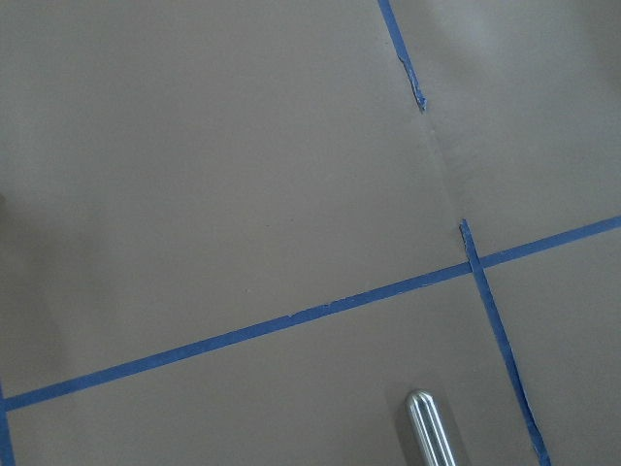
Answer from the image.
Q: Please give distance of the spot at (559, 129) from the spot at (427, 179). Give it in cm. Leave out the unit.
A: 13.8
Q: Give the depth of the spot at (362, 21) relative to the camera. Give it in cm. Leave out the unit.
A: 42.7
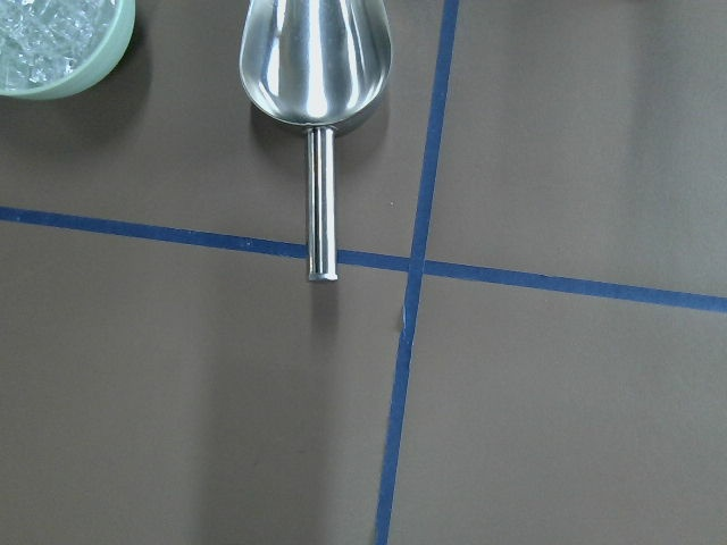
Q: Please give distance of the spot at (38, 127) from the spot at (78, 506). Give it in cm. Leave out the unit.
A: 27.2
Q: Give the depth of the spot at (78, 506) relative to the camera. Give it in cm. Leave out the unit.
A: 36.9
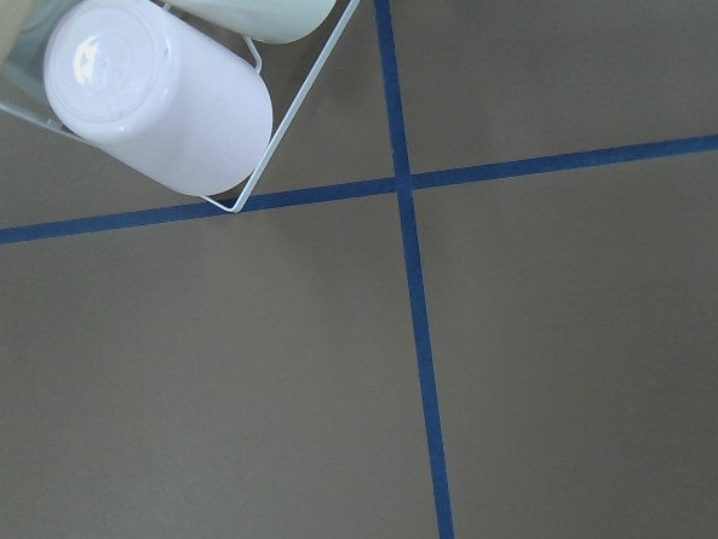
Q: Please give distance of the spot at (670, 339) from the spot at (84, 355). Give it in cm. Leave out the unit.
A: 38.9
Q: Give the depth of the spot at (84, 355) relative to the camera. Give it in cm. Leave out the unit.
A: 38.4
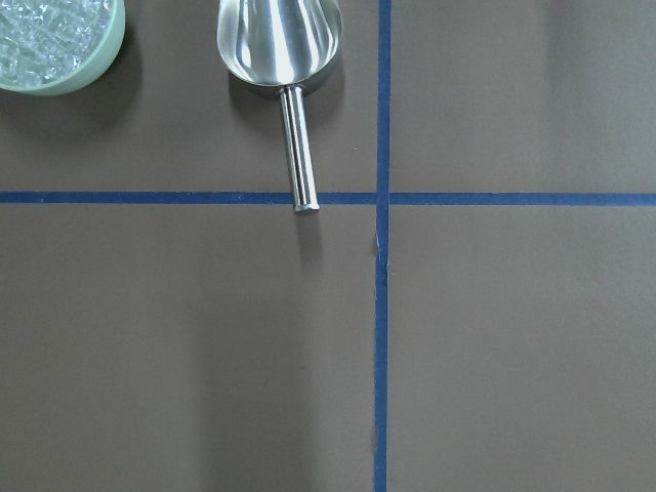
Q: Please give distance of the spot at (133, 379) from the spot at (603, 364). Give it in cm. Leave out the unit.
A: 37.6
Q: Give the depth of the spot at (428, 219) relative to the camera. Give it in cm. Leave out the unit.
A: 38.4
